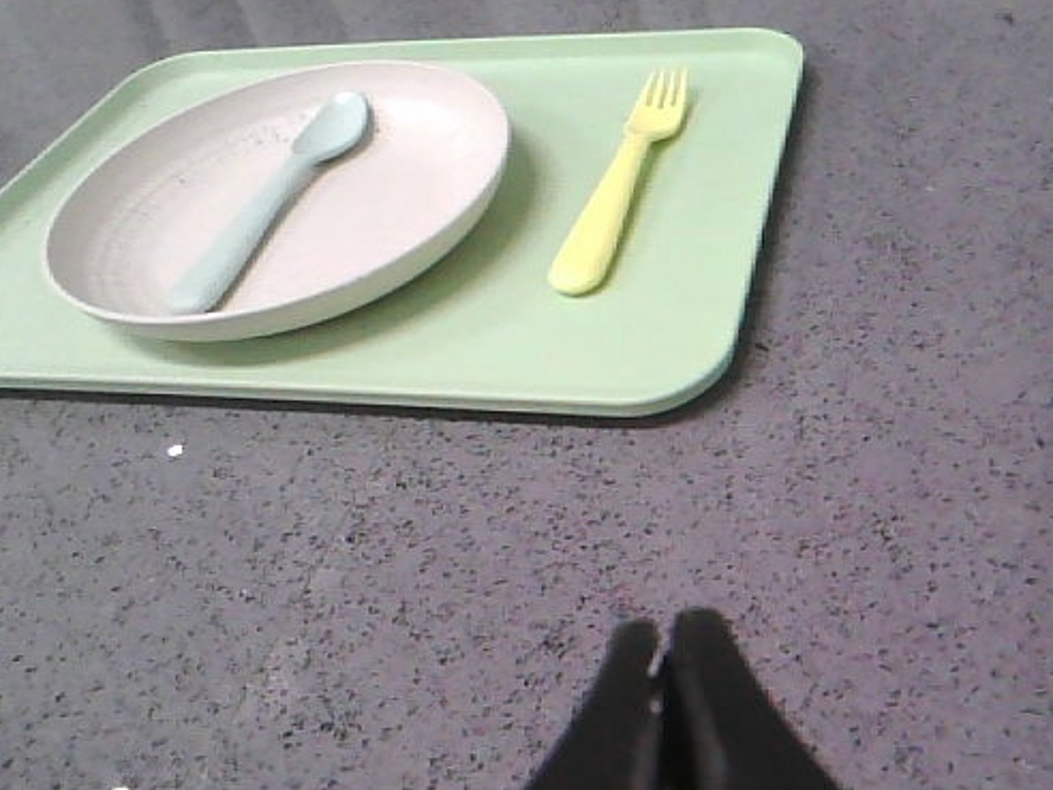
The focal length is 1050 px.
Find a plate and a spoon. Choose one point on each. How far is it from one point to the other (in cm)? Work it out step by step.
Plate: pixel (386, 208), depth: about 46.6 cm
Spoon: pixel (339, 123), depth: about 51.2 cm
Difference across the image: about 6.1 cm
Depth difference = 51.2 - 46.6 = 4.6 cm
Distance = sqrt(difference across the image^2 + depth difference^2) = sqrt(6.1^2 + 4.6^2) = 7.6 cm
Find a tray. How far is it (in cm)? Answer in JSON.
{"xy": [478, 335], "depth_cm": 39.3}
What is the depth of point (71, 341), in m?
0.43
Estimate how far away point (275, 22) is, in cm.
64.6
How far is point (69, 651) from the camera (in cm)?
31.5
